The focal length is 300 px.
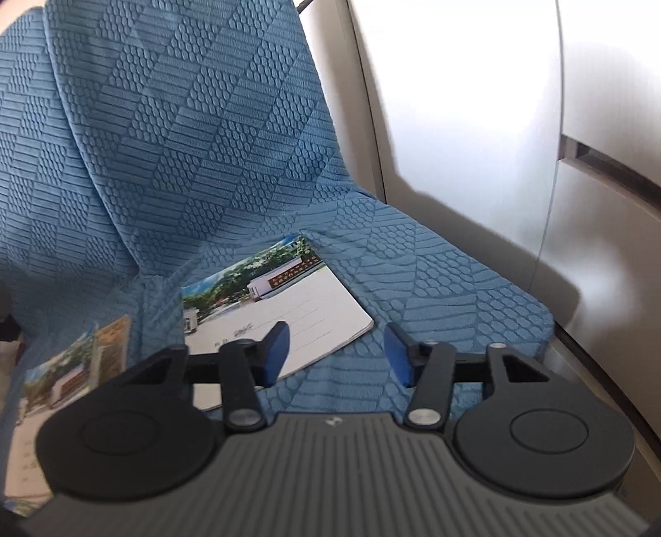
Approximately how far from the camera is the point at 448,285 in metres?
0.267

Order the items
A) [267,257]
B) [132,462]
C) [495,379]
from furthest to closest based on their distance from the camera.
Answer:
[267,257] → [495,379] → [132,462]

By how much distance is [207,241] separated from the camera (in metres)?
0.428

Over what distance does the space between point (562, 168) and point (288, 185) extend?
363 millimetres

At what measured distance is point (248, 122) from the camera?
15.04 inches

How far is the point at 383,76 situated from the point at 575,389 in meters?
0.474

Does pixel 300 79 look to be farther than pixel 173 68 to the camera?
Yes

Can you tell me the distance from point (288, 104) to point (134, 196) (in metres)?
0.252

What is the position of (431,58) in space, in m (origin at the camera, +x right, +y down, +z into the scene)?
(0.119, -0.239, 0.302)

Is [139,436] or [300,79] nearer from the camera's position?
[139,436]

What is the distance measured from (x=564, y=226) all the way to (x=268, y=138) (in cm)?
38.6

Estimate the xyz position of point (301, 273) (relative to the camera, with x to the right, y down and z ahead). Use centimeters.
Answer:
(-3.4, 2.0, 32.6)

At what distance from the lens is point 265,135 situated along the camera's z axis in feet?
1.314

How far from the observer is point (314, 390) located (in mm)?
214

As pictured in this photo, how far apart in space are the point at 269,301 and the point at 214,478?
0.270m

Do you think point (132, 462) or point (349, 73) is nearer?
point (132, 462)

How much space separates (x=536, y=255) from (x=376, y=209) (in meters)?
0.213

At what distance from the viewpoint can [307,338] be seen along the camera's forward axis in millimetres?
255

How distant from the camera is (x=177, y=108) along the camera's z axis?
0.332 m

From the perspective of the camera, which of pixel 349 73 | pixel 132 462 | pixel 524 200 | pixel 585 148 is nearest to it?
pixel 132 462

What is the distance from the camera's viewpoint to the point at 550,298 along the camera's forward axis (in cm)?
29.2

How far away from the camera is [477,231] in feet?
1.278

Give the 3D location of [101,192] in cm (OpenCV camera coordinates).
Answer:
(-31.8, -8.5, 32.3)
